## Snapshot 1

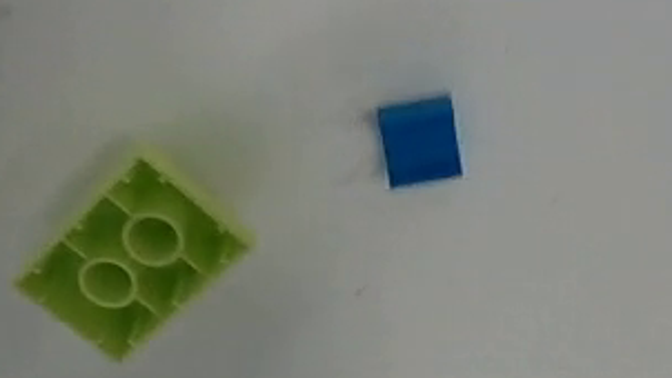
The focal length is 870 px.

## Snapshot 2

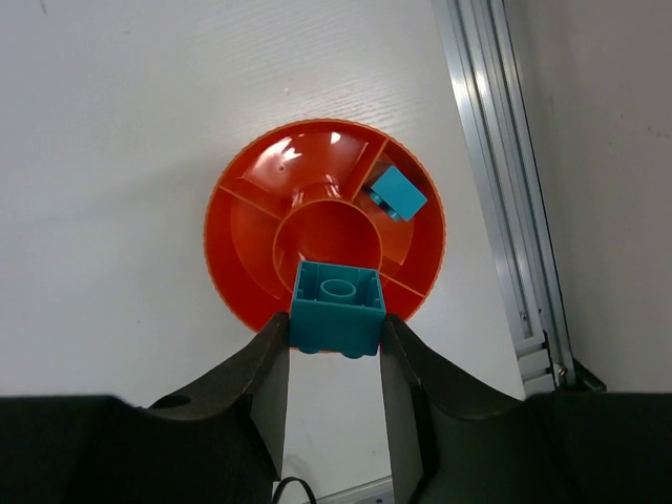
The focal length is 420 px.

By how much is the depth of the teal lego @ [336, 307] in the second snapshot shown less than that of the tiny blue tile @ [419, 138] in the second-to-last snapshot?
4.6cm

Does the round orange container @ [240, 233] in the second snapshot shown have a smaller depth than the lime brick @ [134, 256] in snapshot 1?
no

